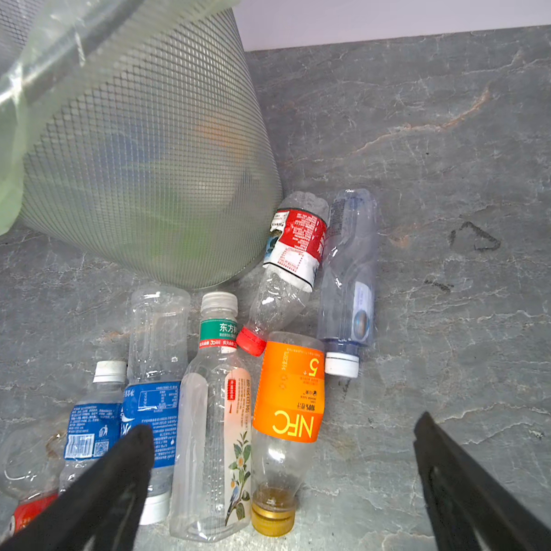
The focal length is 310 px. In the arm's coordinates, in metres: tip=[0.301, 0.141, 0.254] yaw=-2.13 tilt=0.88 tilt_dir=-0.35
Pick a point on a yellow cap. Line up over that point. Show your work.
Yellow cap: pixel (274, 523)
Spot straight below the gripper: (337, 411)
Error right in the image: about -0.056 m
Error up in the image: about -0.080 m
Image right, in the arm's axes = (cos(yaw), sin(yaw)) = (cos(-2.13), sin(-2.13)) = (-0.531, -0.848)
Image up, in the arm's axes = (-sin(yaw), cos(yaw)) = (0.848, -0.531)
Move = error right * image right + error up * image up = -0.056 * (-0.531, -0.848) + (-0.080) * (0.848, -0.531) = (-0.038, 0.090) m
New position = tip + move = (0.301, 0.141) + (-0.038, 0.090) = (0.263, 0.231) m
Length of the move = sqrt((-0.038)^2 + 0.090^2) = 0.098 m
Lined up before the move (within 0.02 m)? 0.098 >= 0.02, so no
